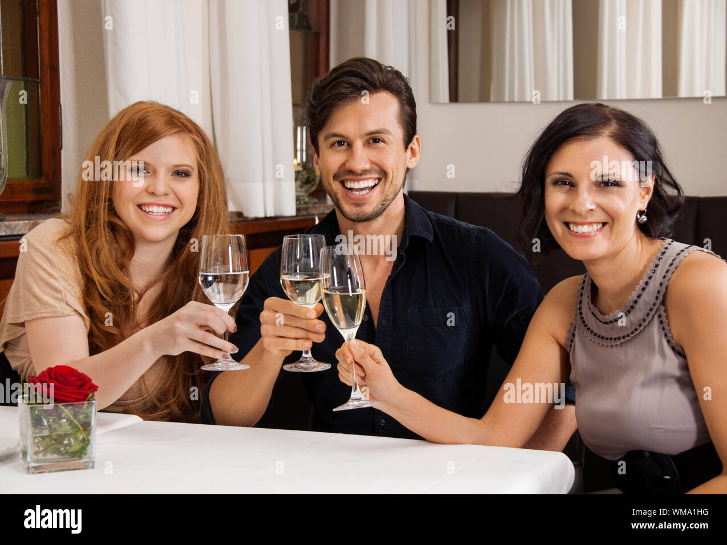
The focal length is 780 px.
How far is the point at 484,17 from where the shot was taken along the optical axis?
359 centimetres

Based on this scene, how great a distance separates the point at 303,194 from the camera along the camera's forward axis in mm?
3546

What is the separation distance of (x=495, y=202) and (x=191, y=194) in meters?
1.55

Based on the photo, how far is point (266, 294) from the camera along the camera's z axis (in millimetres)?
1825

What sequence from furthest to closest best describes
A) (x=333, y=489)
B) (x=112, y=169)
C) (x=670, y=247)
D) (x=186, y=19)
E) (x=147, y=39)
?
(x=186, y=19)
(x=147, y=39)
(x=112, y=169)
(x=670, y=247)
(x=333, y=489)

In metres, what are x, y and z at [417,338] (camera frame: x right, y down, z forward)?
(0.12, 0.15, 1.79)

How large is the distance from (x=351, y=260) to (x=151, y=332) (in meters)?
0.41

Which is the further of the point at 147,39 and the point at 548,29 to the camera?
the point at 548,29

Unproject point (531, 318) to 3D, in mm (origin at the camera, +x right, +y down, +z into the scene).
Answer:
(364, 101, 1683)

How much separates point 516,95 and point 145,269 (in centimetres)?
224

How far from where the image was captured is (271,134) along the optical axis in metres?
2.99

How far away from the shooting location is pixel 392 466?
1.13 m

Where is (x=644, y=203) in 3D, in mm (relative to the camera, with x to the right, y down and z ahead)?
(530, -131, 1466)

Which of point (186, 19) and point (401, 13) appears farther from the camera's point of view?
point (401, 13)

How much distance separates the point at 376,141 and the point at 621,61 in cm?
187

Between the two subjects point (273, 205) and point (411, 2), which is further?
point (411, 2)

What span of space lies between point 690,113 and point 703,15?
39cm

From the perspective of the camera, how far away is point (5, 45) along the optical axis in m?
2.35

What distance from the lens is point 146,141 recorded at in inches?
68.8

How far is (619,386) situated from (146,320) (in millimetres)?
1020

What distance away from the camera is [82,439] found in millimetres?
1123

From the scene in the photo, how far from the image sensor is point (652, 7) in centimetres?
319

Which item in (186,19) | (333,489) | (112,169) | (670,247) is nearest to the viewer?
(333,489)
